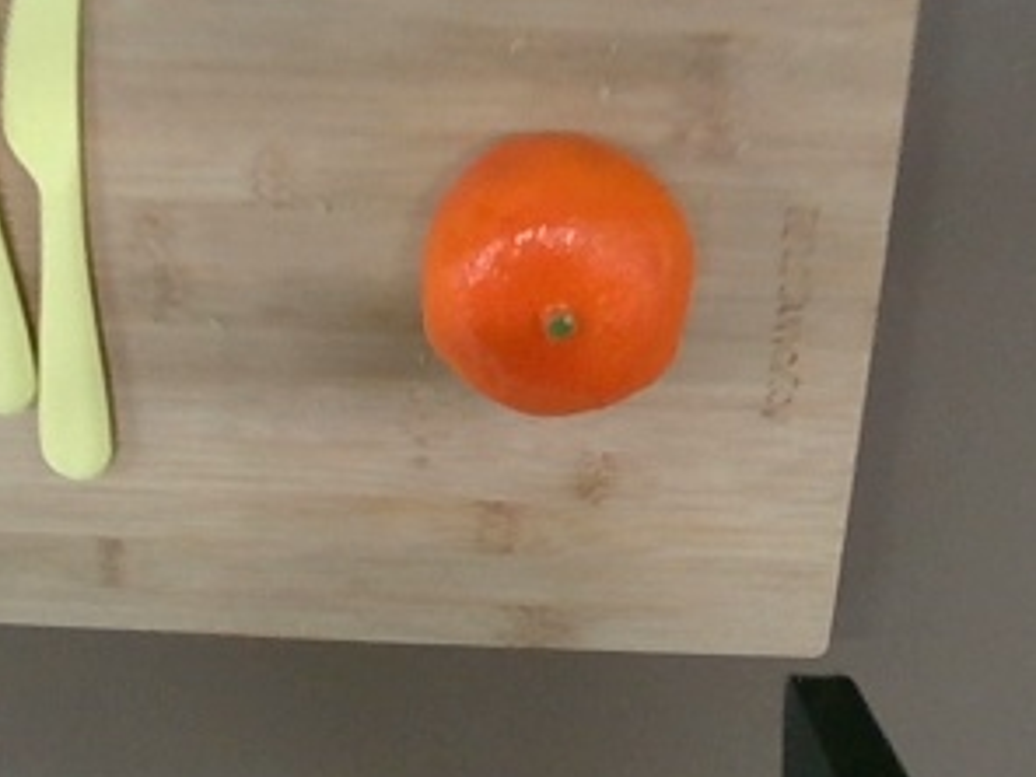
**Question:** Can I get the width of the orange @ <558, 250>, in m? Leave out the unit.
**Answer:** 0.069

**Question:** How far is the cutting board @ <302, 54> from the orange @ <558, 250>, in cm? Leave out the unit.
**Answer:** 9.5

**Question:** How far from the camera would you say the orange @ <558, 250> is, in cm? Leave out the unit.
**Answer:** 33.6

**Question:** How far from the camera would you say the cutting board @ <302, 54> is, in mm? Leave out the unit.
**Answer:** 377

